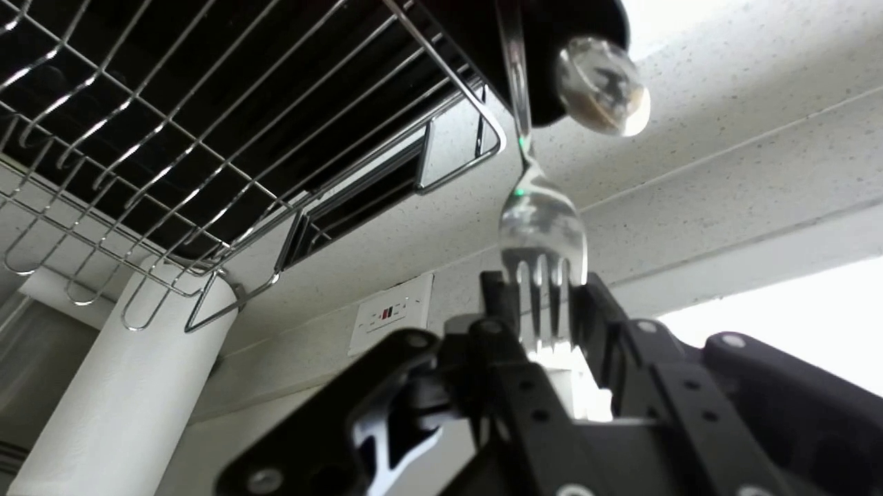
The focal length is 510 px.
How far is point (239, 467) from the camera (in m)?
0.079
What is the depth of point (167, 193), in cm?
43.6
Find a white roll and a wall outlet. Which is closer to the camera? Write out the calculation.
White roll: pixel (132, 386), depth ≈ 55.0 cm
Wall outlet: pixel (392, 314), depth ≈ 61.4 cm
Comparison: 55.0 < 61.4
Answer: white roll
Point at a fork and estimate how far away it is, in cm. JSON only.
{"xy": [543, 221], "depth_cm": 16.4}
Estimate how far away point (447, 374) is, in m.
0.117
